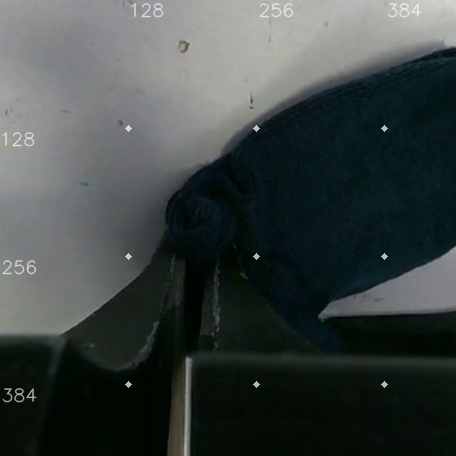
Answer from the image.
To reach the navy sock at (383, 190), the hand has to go right.
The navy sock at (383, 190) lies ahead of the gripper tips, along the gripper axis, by 26 mm.
